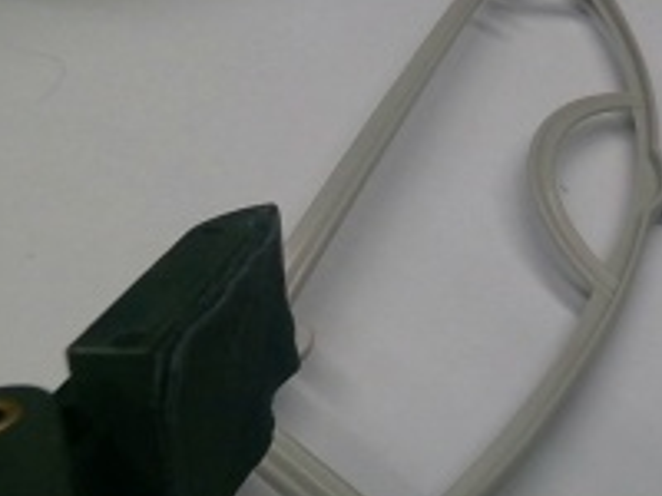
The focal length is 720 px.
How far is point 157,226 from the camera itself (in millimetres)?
234

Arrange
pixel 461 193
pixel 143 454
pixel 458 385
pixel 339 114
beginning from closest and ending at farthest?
1. pixel 143 454
2. pixel 458 385
3. pixel 461 193
4. pixel 339 114

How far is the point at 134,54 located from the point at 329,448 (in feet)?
0.643

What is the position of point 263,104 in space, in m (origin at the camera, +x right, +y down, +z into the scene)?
(-0.025, -0.056, 0.284)

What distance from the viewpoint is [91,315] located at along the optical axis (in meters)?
0.208

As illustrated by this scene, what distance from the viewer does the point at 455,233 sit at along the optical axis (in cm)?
23.4

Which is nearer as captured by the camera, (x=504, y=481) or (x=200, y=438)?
(x=200, y=438)

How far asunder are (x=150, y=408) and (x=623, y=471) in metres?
0.143

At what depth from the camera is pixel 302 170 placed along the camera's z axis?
0.256m

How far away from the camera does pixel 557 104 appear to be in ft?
0.958

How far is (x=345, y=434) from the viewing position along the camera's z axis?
18.3cm

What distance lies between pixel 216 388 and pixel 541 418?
0.126 metres

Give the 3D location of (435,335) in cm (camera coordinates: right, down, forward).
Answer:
(3.0, 2.5, 20.4)

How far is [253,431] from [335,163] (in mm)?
179

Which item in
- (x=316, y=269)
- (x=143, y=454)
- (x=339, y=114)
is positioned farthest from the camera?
(x=339, y=114)

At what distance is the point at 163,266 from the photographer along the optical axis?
0.085 meters

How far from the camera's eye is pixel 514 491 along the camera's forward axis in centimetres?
17.1

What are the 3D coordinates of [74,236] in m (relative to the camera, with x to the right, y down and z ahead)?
(-0.074, -0.004, 0.230)

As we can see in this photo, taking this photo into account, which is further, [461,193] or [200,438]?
[461,193]

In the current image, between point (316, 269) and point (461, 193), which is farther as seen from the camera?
point (461, 193)

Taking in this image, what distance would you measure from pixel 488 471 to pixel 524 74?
0.642 feet

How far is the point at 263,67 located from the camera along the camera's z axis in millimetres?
302

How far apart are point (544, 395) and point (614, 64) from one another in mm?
199
